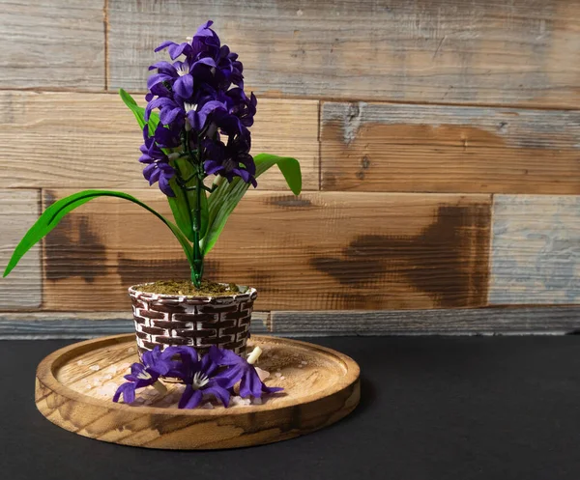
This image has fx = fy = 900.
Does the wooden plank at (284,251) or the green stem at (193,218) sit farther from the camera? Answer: The wooden plank
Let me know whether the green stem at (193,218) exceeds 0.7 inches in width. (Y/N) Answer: N
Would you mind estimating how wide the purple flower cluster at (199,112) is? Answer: 3.1 inches
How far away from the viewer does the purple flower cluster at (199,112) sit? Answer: 25.0 inches
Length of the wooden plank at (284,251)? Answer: 17.4 inches
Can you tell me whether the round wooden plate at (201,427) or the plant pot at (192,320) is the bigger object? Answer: The round wooden plate
